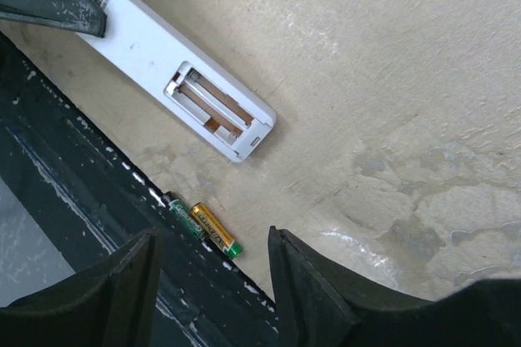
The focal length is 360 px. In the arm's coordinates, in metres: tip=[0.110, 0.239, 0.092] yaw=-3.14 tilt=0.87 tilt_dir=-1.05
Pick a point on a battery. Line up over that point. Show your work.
Battery: pixel (222, 238)
Where the gripper would land: (284, 197)
Gap right in the image ≈ -0.037 m
Gap up in the image ≈ -0.028 m
Image right, in the arm's axes = (cos(yaw), sin(yaw)) = (cos(-3.14), sin(-3.14)) = (-1.000, -0.002)
Image up, in the arm's axes = (-sin(yaw), cos(yaw)) = (0.002, -1.000)
Move = gap right × image right + gap up × image up = -0.037 × (-1.000, -0.002) + (-0.028) × (0.002, -1.000) = (0.037, 0.028) m
Target = tip + move = (0.110, 0.239) + (0.037, 0.028) = (0.147, 0.267) m
Length of the move = √(0.037² + 0.028²) = 0.046 m
Lined up before moving (within 0.02 m)? 0.046 ≥ 0.02, so no
